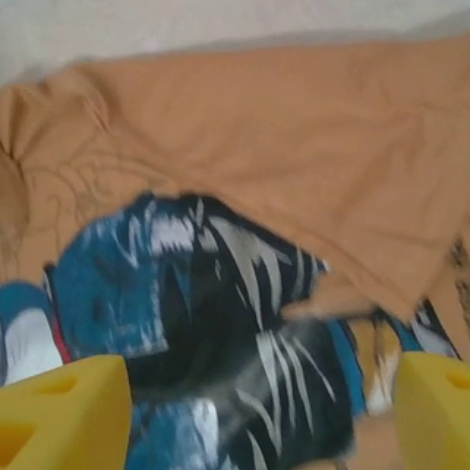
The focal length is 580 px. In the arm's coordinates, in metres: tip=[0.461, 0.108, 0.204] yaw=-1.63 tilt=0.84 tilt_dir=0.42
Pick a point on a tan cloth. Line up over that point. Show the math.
Tan cloth: at (428, 166)
Spot straight below the gripper: (456, 343)
Error right in the image ≈ -0.005 m
Error up in the image ≈ 0.082 m
Image right, in the arm's axes = (cos(yaw), sin(yaw)) = (cos(-1.63), sin(-1.63)) = (-0.059, -0.998)
Image up, in the arm's axes = (-sin(yaw), cos(yaw)) = (0.998, -0.059)
Move = error right × image right + error up × image up = -0.005 × (-0.059, -0.998) + 0.082 × (0.998, -0.059) = (0.082, 0.000) m
Target = tip + move = (0.461, 0.108) + (0.082, 0.000) = (0.543, 0.108) m
Length of the move = √(0.082² + 0.000²) = 0.082 m
Lined up to begin with (within 0.02 m)? 0.082 ≥ 0.02, so no
